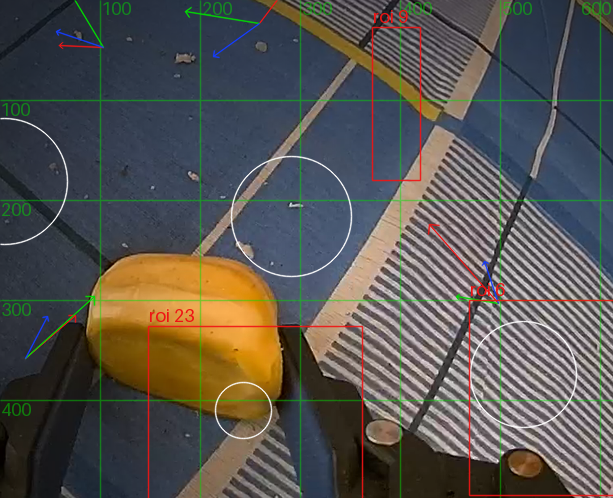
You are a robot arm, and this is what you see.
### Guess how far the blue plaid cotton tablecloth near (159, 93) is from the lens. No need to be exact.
roughly 14 cm

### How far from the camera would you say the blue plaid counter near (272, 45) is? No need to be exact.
roughly 16 cm

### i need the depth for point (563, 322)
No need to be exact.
roughly 16 cm

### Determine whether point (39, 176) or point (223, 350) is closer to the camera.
point (223, 350)

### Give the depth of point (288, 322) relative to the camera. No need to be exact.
roughly 13 cm

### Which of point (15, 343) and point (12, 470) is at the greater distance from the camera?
point (15, 343)

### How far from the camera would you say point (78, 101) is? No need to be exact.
roughly 13 cm

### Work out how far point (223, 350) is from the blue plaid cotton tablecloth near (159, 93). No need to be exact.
roughly 9 cm

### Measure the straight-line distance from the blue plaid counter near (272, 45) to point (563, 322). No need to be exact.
roughly 14 cm

